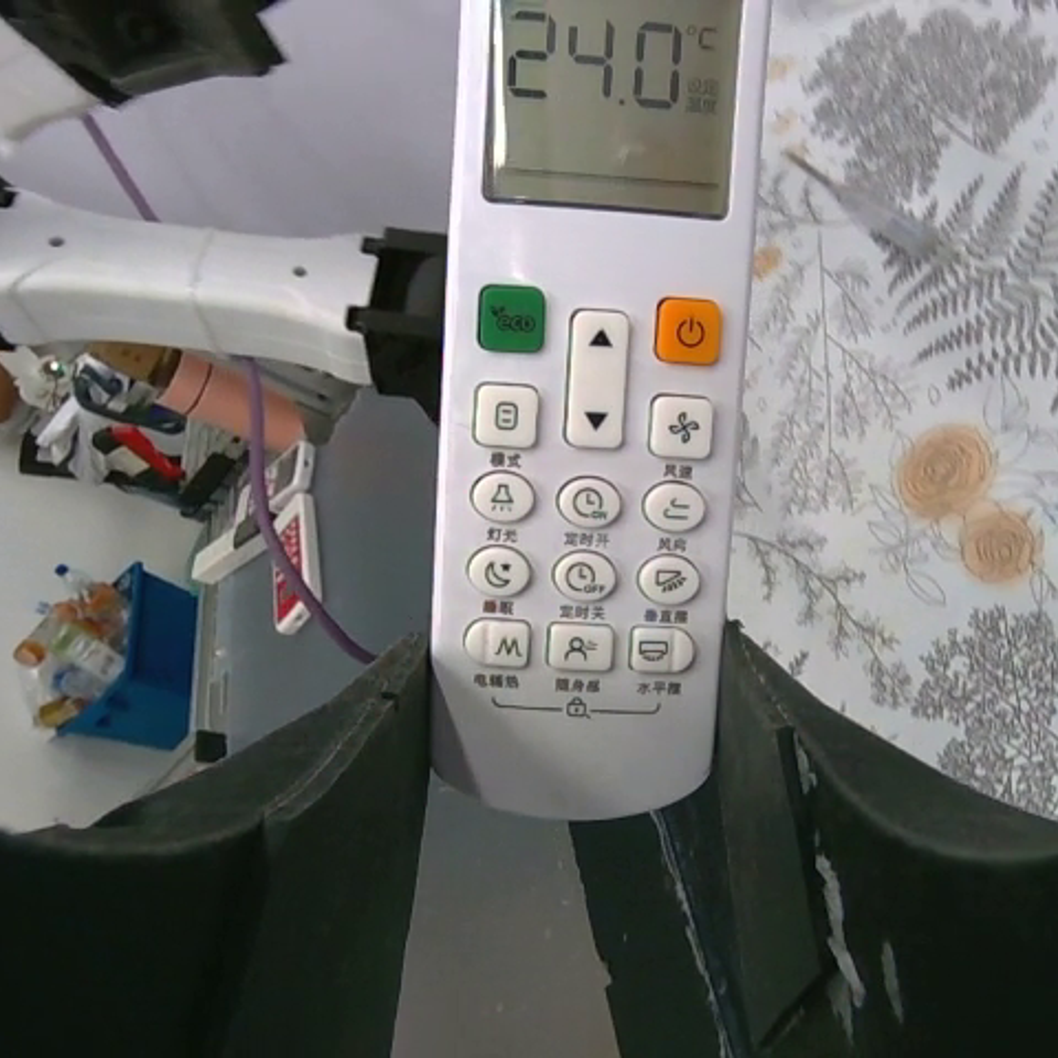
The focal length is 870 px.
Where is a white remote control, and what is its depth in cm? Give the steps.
Position in the image: (609, 137)
Opposite edges: (443, 397), (736, 413)
Size in the image = √((736 - 443)² + (413 - 397)²) = 293 px
Physical size ≈ 4.4 cm
Depth = focal length · physical size / size in the image = 870 · 4.4 / 293 = 13.1 cm
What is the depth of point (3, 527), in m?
2.269
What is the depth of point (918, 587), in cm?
33.6
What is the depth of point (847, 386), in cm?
39.3
